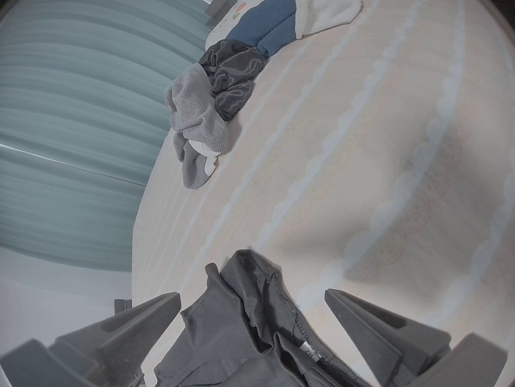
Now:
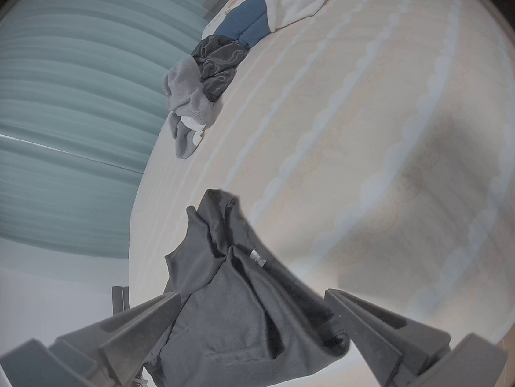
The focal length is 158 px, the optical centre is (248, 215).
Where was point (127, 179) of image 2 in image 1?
[127, 190]
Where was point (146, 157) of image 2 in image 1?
[147, 169]
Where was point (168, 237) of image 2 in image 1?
[179, 279]
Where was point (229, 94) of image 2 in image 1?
[249, 114]
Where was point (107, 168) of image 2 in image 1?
[108, 181]
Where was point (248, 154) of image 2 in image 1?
[291, 211]
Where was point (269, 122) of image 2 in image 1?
[322, 170]
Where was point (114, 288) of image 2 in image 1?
[116, 301]
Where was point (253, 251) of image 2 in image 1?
[306, 343]
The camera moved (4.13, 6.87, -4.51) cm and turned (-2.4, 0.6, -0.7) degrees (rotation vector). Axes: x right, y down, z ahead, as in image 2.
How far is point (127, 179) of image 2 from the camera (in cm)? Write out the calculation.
Same point in image 1: (127, 190)
Lens distortion: too large to triangulate
Depth by eye ≈ 139.3 cm
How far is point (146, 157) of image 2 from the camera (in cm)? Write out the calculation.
Same point in image 1: (147, 169)
Lens distortion: too large to triangulate
Depth by eye ≈ 135.3 cm
